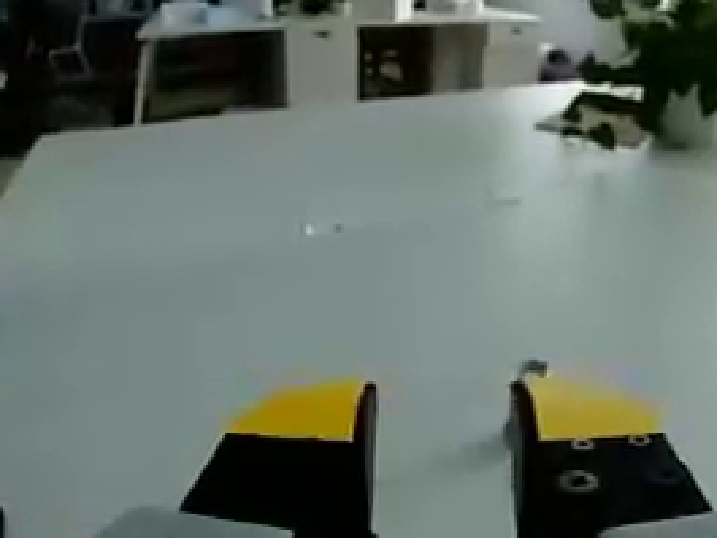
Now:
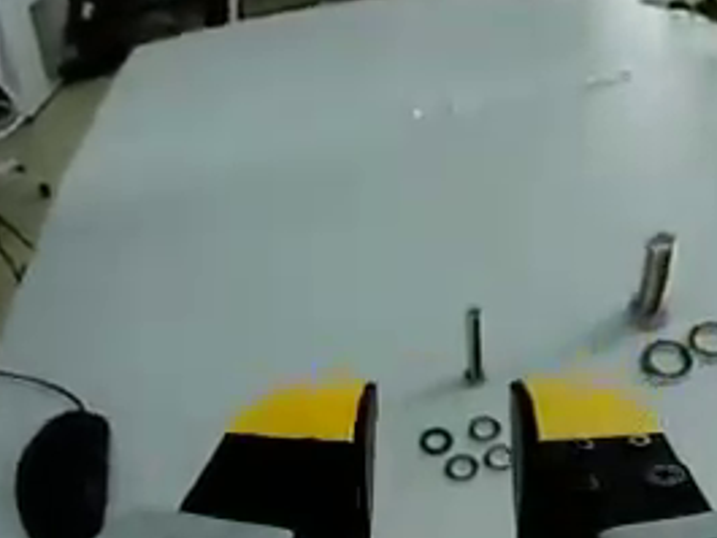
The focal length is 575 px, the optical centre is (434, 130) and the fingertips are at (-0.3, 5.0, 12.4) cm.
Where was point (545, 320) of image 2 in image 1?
[433, 434]
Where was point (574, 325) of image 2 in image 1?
[461, 441]
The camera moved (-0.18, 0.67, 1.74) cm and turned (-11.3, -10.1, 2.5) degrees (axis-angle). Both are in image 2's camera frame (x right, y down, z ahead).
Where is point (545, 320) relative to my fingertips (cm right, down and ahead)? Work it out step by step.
Same point in image 1: (433, 434)
Lens distortion: too large to triangulate
Estimated depth ≈ 36.8 cm
Right of the camera ≈ 7.5 cm
Down from the camera ≈ 12.8 cm
From the fingertips = (right, down, depth) - fingertips = (7.5, 12.8, 36.8) - (-0.3, 5.0, 12.4) = (7.8, 7.8, 24.4) cm
If I closed now, would that point be between the fingertips? no
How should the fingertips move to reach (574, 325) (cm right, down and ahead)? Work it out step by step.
Same point in image 1: (461, 441)
Lens distortion: too large to triangulate
Estimated depth ≈ 35.9 cm
Right of the camera ≈ 9.4 cm
Down from the camera ≈ 13.0 cm
From the fingertips = (right, down, depth) - fingertips = (9.4, 13.0, 35.9) - (-0.3, 5.0, 12.4) = (9.7, 8.0, 23.5) cm
If I closed now, would that point be between the fingertips? no
